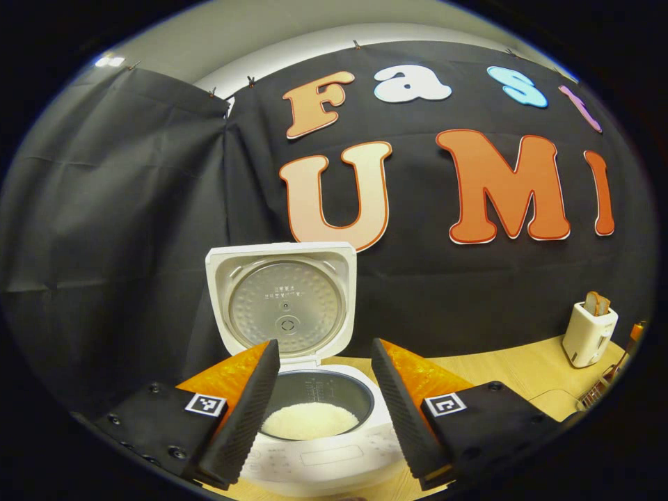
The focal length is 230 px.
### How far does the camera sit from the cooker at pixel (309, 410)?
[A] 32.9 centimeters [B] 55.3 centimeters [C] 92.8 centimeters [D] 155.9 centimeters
[A] 32.9 centimeters

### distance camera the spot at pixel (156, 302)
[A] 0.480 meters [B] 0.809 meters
[A] 0.480 meters

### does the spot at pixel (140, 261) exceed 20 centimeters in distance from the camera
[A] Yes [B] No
[A] Yes

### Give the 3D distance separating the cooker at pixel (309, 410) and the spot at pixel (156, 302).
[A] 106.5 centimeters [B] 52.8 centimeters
[B] 52.8 centimeters

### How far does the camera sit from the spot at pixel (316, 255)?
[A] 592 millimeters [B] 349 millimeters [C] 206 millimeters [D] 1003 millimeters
[B] 349 millimeters

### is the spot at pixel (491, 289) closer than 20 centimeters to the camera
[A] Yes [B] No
[B] No

